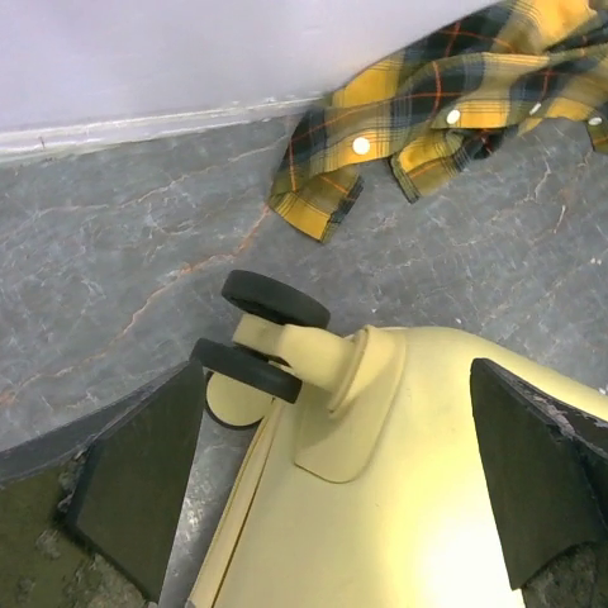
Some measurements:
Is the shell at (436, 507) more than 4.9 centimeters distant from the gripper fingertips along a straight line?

Yep

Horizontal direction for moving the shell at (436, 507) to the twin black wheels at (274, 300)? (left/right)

left

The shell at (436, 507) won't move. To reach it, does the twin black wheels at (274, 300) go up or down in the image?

down

